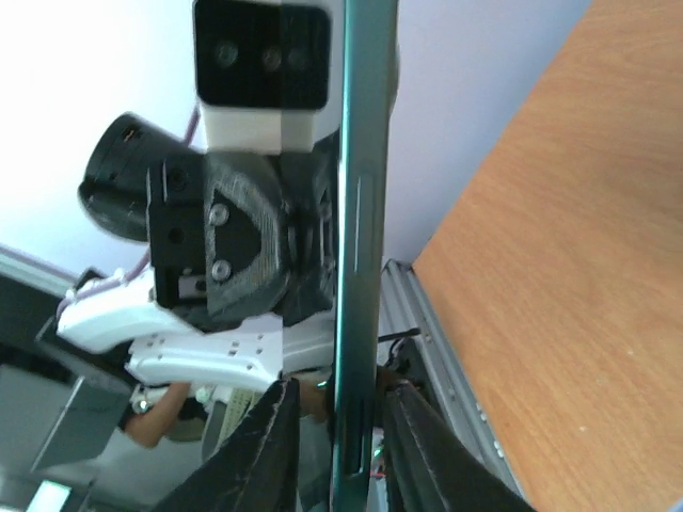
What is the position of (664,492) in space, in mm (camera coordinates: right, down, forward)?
(176, 129, 225)

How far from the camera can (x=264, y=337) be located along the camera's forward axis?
17.19 inches

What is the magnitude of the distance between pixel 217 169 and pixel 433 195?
568 millimetres

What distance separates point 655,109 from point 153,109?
0.554 meters

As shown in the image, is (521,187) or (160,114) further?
(160,114)

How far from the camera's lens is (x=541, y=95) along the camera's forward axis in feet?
1.716

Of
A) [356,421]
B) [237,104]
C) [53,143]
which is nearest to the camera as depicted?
[356,421]

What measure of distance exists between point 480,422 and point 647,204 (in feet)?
0.734

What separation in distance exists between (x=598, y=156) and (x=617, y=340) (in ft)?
0.602

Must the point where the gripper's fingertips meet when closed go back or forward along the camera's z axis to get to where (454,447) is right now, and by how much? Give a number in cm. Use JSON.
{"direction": "back", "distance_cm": 3.0}

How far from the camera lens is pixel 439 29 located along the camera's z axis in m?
0.585

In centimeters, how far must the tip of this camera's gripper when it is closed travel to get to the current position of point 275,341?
34.6

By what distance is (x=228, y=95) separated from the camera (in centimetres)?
16.7

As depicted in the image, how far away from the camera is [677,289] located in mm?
266

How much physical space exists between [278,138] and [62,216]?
0.590 m

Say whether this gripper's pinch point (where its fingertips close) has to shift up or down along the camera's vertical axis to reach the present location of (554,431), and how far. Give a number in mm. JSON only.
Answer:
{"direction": "down", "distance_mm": 95}

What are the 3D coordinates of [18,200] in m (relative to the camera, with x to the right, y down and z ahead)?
(-0.468, -0.078, 0.608)

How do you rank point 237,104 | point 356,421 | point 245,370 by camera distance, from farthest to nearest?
1. point 245,370
2. point 237,104
3. point 356,421

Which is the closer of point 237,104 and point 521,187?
point 237,104

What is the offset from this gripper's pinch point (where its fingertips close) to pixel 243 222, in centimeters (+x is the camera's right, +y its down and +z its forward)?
(-3.7, -4.5, 6.4)

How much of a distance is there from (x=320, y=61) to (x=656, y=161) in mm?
296

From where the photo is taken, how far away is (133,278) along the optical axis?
382mm

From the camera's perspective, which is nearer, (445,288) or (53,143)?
(445,288)

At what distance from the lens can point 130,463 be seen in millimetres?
1548

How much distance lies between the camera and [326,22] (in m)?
0.165

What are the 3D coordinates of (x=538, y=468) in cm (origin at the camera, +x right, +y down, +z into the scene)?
(14.4, 15.5, 29.9)

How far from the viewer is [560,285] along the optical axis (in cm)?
35.6
